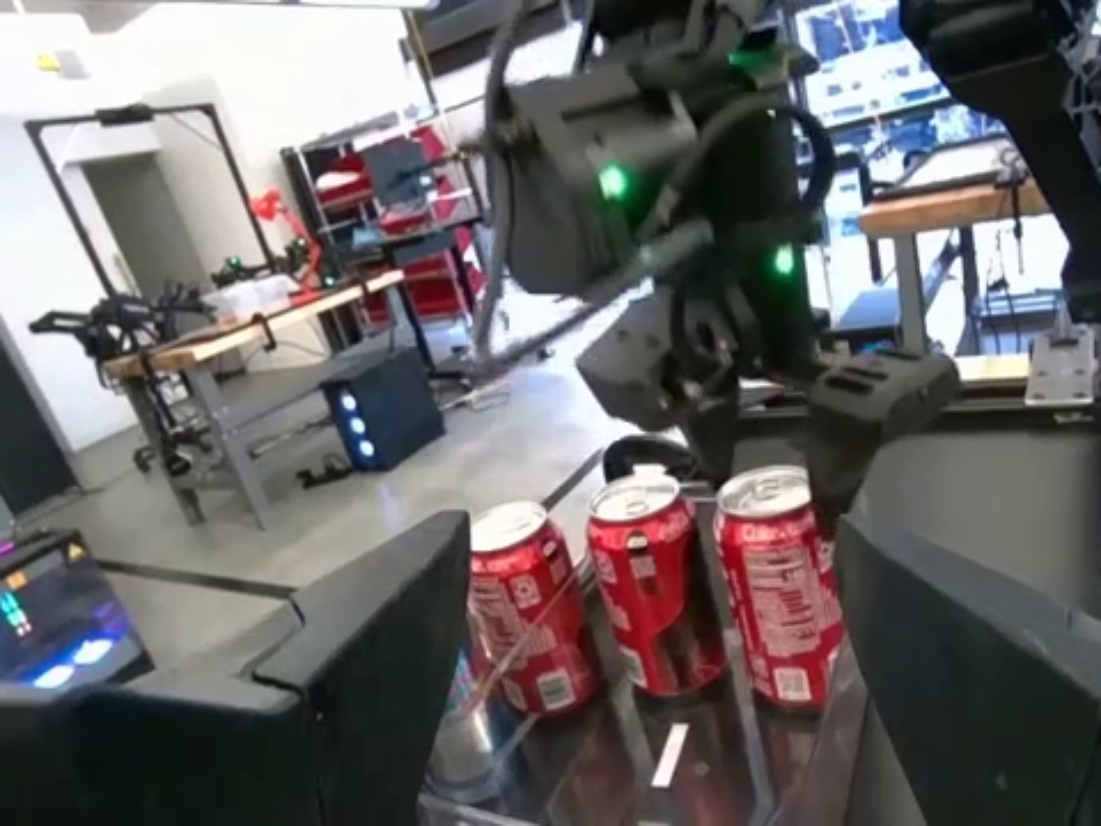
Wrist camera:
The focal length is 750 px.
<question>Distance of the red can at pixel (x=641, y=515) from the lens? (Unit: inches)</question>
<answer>16.2 in from the camera.</answer>
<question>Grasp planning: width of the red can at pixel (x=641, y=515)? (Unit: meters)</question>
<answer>It measures about 0.057 m.</answer>
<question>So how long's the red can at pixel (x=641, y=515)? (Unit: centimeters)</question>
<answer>I make the red can at pixel (x=641, y=515) about 13.1 cm.</answer>
